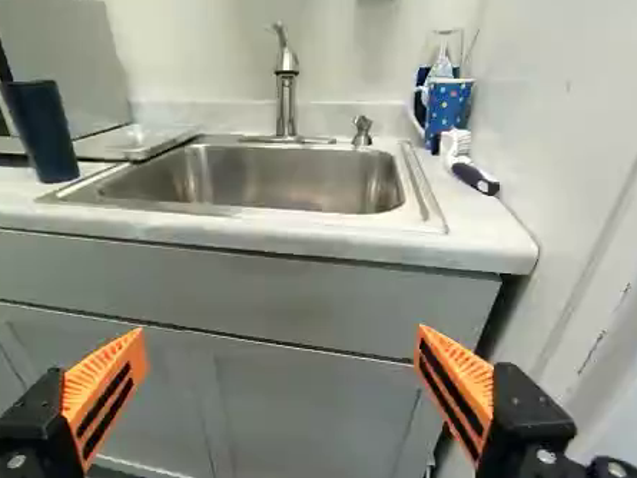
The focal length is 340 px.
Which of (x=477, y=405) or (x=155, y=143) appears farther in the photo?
(x=155, y=143)

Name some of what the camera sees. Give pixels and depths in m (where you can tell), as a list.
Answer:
- dark blue cup [39,133]: 0.554 m
- brush [473,169]: 0.625 m
- tray [140,140]
- tap [285,88]: 0.828 m
- sink [252,178]: 0.918 m

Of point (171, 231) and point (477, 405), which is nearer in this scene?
point (477, 405)

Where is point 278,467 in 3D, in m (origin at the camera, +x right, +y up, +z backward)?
(-0.084, -0.479, -0.682)

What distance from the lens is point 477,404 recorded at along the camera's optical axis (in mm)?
128

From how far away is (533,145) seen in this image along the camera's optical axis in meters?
0.490

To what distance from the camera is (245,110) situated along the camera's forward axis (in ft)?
3.225

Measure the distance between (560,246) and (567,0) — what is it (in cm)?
29.9

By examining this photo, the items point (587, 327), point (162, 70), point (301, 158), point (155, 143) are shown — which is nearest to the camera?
point (587, 327)

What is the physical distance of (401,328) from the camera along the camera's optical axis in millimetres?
511

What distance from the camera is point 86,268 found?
21.35 inches

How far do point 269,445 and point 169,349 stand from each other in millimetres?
285

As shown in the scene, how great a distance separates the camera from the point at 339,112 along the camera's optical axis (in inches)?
37.81

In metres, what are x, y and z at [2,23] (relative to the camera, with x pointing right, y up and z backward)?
(-0.589, 0.404, -0.588)

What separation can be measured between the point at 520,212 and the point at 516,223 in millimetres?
24

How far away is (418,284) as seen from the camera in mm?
477

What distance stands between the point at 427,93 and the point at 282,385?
708 millimetres

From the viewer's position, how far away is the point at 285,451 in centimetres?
65.8
